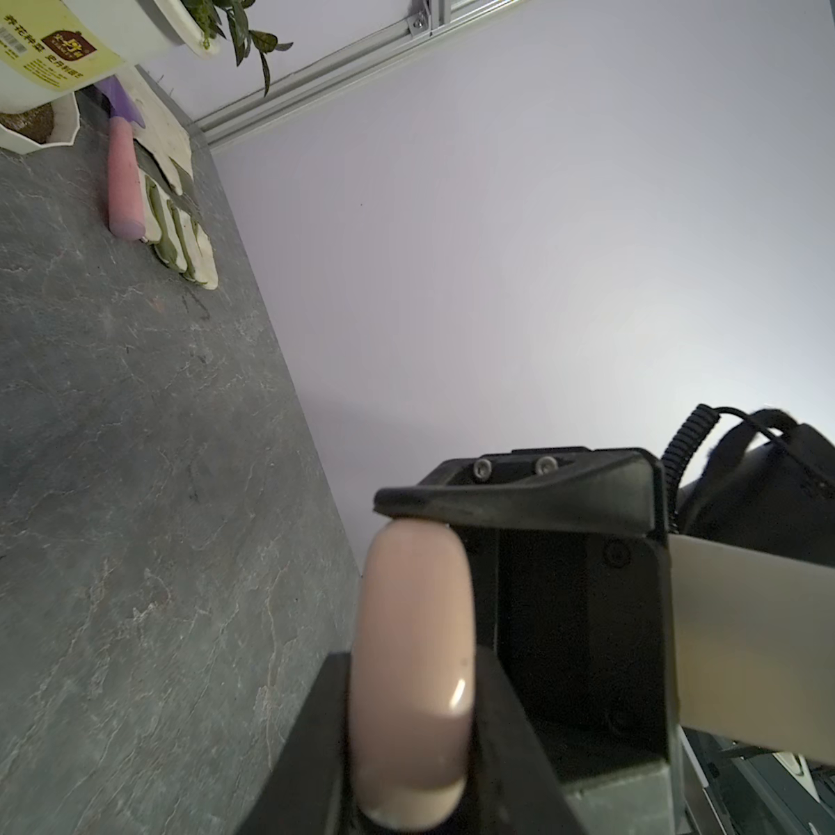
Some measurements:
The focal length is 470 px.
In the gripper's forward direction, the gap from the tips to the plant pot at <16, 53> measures 249 millimetres.
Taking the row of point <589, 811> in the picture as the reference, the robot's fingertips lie above it.
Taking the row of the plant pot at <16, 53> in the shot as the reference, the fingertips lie below it.
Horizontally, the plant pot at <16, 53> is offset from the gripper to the left.
